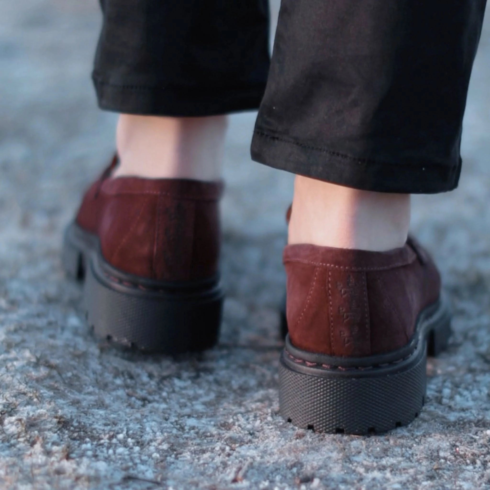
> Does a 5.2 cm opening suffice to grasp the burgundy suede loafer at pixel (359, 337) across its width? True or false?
false
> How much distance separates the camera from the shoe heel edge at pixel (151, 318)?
The shoe heel edge at pixel (151, 318) lies at roughly 73.9 cm from the camera.
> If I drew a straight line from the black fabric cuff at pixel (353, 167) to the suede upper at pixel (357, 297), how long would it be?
The vector from the black fabric cuff at pixel (353, 167) to the suede upper at pixel (357, 297) has a length of 8.7 cm.
